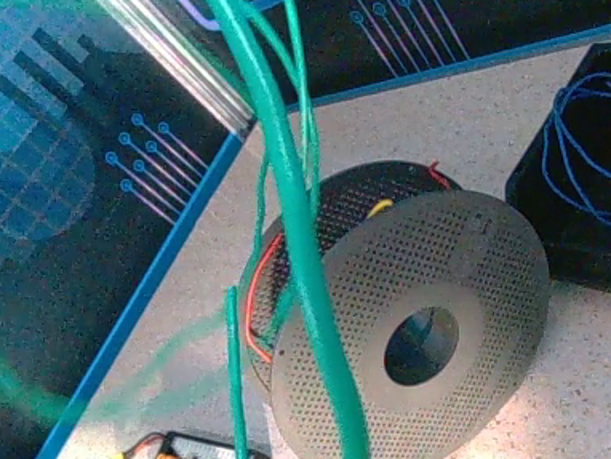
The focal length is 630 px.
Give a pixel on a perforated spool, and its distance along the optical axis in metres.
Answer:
[407,346], 0.416 metres

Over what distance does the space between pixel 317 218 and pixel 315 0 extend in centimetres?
48.9

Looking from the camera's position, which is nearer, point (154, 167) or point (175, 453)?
point (175, 453)

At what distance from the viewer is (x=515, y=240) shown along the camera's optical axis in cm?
37.3

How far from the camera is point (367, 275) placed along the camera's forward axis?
335 millimetres

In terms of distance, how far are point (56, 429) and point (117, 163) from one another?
14.83 inches

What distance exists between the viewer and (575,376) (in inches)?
15.99

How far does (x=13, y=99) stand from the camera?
2.742ft

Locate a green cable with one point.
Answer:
(312, 258)

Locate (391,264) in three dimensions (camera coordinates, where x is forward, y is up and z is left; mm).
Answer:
(338, -19, -47)

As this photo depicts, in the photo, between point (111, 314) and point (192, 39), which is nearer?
point (111, 314)

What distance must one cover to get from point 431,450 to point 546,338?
0.12 meters

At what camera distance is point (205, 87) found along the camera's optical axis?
3.304ft

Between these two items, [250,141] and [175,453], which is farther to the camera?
[250,141]

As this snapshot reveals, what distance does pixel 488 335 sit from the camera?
393 millimetres

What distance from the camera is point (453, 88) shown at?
0.71m

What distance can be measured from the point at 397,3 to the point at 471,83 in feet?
0.43

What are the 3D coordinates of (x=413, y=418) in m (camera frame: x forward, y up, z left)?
(0.391, -0.121, -0.069)

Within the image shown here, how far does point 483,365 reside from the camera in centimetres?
40.2
